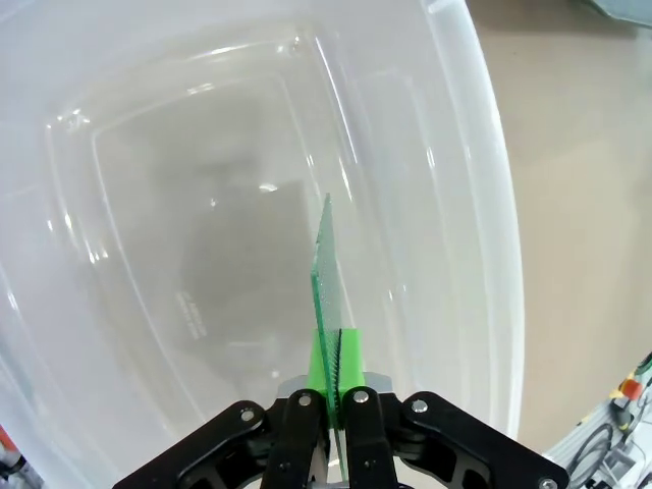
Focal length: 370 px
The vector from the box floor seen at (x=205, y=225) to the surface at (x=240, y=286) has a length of 4 cm.
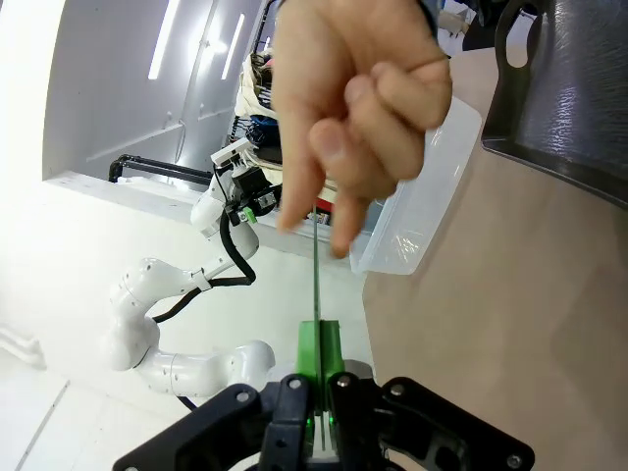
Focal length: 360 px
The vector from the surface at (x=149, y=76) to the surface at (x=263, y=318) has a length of 226 cm.
